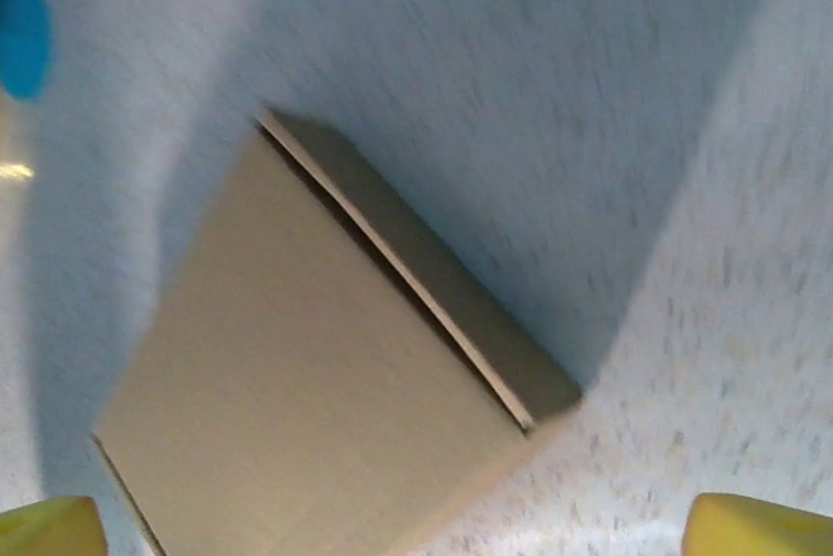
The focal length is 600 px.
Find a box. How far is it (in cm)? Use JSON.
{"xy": [321, 437], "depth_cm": 20.9}
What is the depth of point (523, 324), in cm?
20.6
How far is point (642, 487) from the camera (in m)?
0.191
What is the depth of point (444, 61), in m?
0.209
